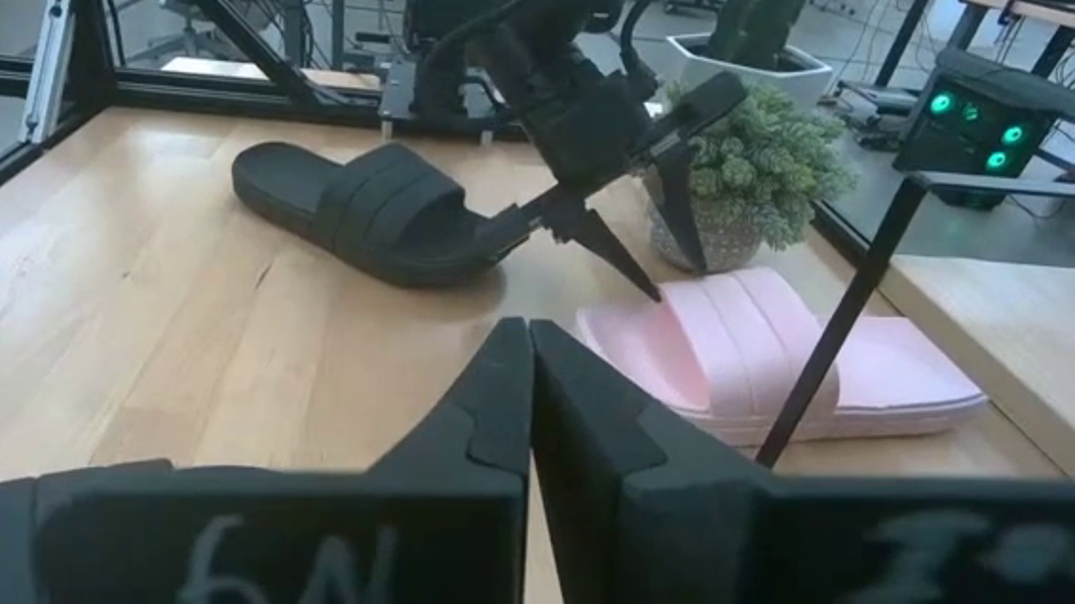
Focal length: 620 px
1. If the picture loses rows of pixels from its bottom, does the pink slide near (709, 348) outlast the black slide near (377, 207)?
Options: no | yes
no
2. To tow the pink slide near (709, 348) over to the black slide near (377, 207), which way should the robot drag it, left or right?
Options: left | right
left
3. Turn the picture a quarter turn clockwise: would the pink slide near (709, 348) be below or above the black slide near (377, 207)?
Options: above | below
below
